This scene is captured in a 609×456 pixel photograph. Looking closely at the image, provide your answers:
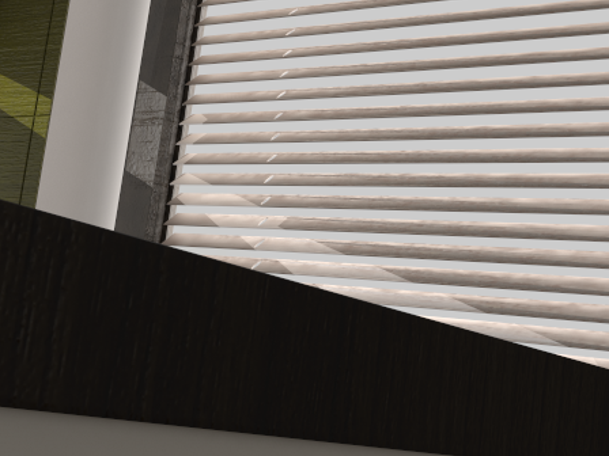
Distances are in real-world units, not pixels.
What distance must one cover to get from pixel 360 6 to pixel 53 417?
1619 millimetres

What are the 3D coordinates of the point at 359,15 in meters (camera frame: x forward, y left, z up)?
(11.02, -0.49, 1.92)

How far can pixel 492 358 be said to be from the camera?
53cm

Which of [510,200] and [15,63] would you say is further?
[15,63]

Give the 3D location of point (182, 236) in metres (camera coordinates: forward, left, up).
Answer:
(2.03, 0.21, -0.02)

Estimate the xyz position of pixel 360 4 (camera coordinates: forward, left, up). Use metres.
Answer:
(1.90, -0.09, 0.35)

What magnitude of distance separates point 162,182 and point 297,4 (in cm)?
904

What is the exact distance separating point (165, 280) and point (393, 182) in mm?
1445

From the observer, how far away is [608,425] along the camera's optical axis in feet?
2.10

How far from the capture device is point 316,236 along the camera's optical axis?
35.1ft

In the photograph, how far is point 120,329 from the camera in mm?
345

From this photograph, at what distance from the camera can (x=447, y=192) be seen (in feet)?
36.3

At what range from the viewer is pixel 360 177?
184 cm

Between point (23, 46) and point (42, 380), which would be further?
point (23, 46)

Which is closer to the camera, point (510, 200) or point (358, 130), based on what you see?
point (510, 200)

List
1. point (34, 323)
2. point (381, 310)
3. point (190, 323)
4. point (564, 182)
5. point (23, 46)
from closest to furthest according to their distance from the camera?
point (34, 323)
point (190, 323)
point (381, 310)
point (564, 182)
point (23, 46)

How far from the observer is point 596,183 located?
161cm

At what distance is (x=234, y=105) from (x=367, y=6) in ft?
28.9

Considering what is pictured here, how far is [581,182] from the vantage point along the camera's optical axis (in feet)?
5.33

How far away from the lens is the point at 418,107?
1.81 m

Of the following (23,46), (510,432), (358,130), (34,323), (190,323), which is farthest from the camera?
(23,46)

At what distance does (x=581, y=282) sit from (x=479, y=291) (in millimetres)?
9539

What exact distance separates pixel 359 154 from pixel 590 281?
426 mm
